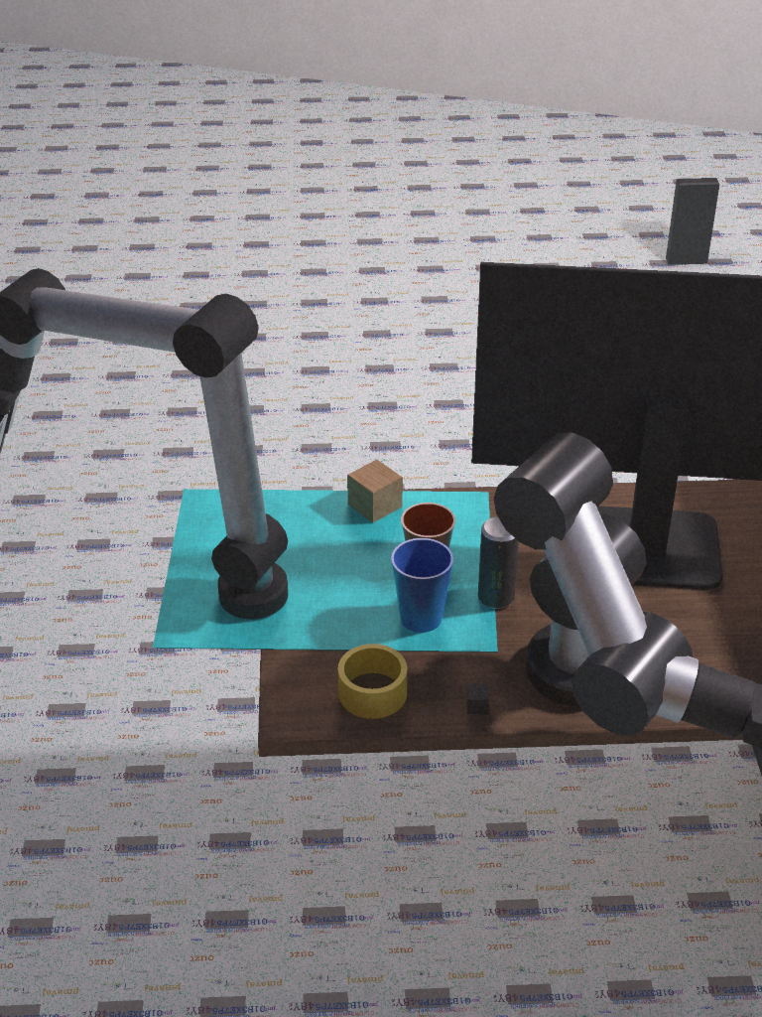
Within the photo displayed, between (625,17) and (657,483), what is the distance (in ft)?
9.650

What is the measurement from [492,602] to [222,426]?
0.476m

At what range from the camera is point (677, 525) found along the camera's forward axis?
2.251 meters

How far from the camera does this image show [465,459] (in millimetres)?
3397

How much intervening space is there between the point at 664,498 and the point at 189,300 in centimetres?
210.6

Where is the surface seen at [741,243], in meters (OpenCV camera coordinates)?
(1.017, -0.745, 4.166)

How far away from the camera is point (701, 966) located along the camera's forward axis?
236.3 centimetres

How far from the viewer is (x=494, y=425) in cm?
210.5

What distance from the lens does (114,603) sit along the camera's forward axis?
3026mm

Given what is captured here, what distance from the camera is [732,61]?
460.0 centimetres

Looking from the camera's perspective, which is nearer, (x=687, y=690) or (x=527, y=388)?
(x=687, y=690)

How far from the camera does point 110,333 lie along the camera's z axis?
1.943m

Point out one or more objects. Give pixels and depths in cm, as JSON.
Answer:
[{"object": "cube", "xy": [375, 491], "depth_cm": 223.5}, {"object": "can", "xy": [497, 565], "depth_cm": 206.5}]

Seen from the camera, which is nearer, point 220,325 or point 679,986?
point 220,325

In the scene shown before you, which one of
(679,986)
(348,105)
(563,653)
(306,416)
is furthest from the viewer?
(348,105)

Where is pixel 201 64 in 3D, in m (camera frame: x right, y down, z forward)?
(-0.623, -1.544, 5.141)

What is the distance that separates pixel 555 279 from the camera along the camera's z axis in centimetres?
194.6

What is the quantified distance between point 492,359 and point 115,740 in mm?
1147
